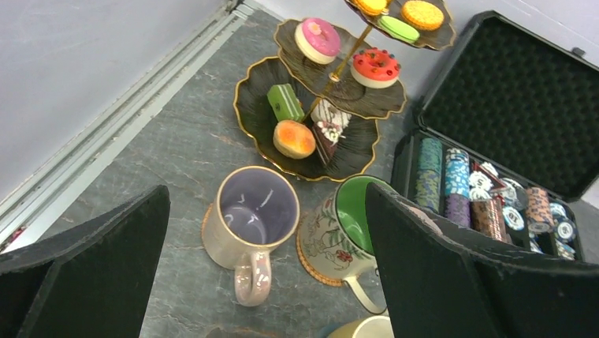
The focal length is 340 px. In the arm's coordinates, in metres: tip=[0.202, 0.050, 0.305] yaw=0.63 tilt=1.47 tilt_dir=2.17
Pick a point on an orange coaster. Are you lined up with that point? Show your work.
Orange coaster: pixel (330, 282)
Where the gripper would land if it went straight down: (189, 305)
Gap right in the picture ≈ 0.178 m
Gap up in the picture ≈ 0.035 m
Picture right, in the arm's axes = (cos(yaw), sin(yaw)) = (cos(0.63), sin(0.63)) = (0.808, 0.589)
Picture up, in the arm's axes = (-sin(yaw), cos(yaw)) = (-0.589, 0.808)
Move = gap right × picture right + gap up × picture up = 0.178 × (0.808, 0.589) + 0.035 × (-0.589, 0.808) = (0.123, 0.133) m
Goal = tip + move = (0.202, 0.050) + (0.123, 0.133) = (0.325, 0.183) m
Length of the move = √(0.123² + 0.133²) = 0.181 m
Lined up (within 0.02 m)? 0.181 ≥ 0.02, so no
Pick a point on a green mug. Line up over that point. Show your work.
Green mug: pixel (335, 250)
Where the gripper would land if it went straight down: (189, 305)
Gap right in the picture ≈ 0.149 m
Gap up in the picture ≈ 0.051 m
Picture right, in the arm's axes = (cos(yaw), sin(yaw)) = (cos(0.63), sin(0.63)) = (0.808, 0.589)
Picture up, in the arm's axes = (-sin(yaw), cos(yaw)) = (-0.589, 0.808)
Move = gap right × picture right + gap up × picture up = 0.149 × (0.808, 0.589) + 0.051 × (-0.589, 0.808) = (0.090, 0.129) m
Goal = tip + move = (0.202, 0.050) + (0.090, 0.129) = (0.292, 0.179) m
Length of the move = √(0.090² + 0.129²) = 0.157 m
Lined up to begin with (within 0.02 m)? 0.157 ≥ 0.02, so no
